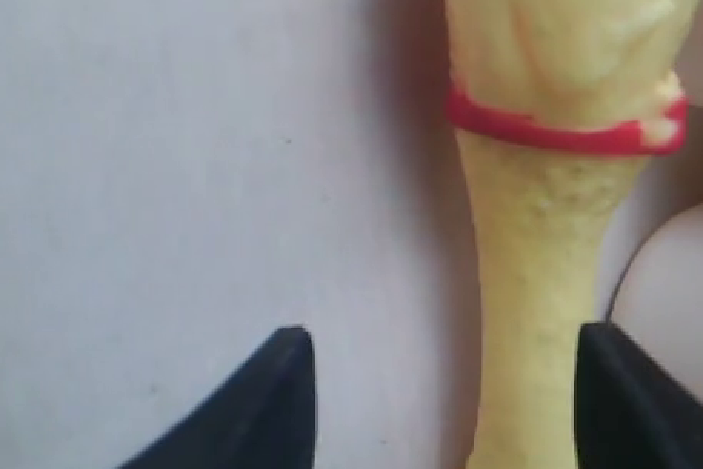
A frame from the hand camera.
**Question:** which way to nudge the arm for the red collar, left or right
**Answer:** That's right.

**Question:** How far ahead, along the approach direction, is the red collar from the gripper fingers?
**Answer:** Approximately 2.5 centimetres.

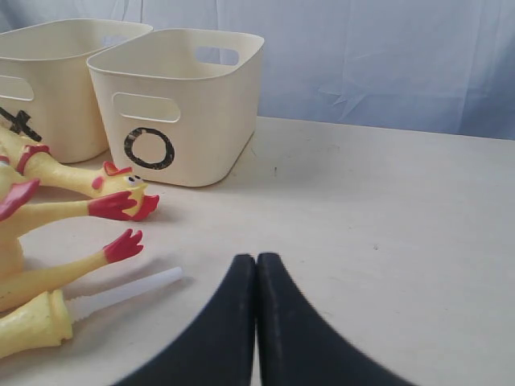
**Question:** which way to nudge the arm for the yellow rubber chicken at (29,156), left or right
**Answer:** That's left.

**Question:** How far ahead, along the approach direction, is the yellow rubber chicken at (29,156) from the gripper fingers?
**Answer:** Approximately 32.8 centimetres.

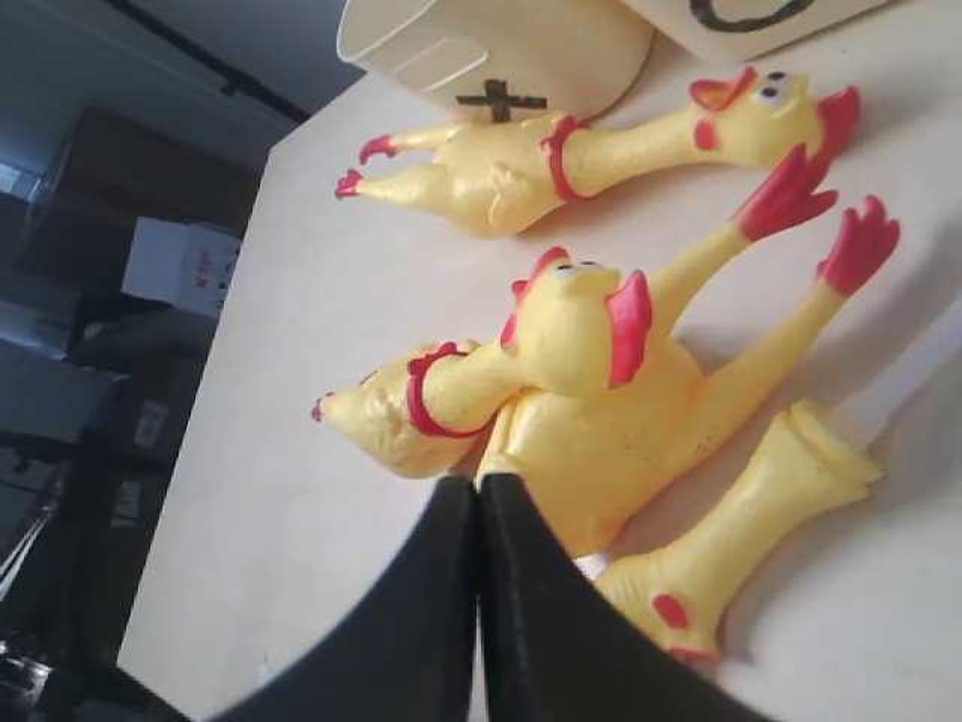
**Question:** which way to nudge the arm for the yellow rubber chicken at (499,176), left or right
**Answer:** That's right.

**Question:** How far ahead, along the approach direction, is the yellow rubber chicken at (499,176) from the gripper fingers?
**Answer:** Approximately 34.4 centimetres.

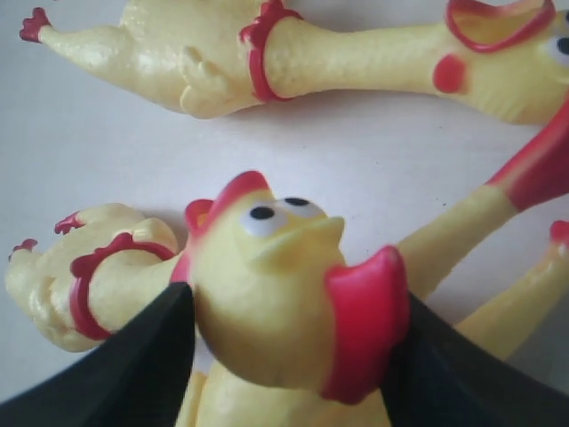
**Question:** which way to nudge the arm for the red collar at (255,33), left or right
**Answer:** That's left.

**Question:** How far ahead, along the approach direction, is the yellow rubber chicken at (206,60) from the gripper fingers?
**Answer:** Approximately 12.9 centimetres.

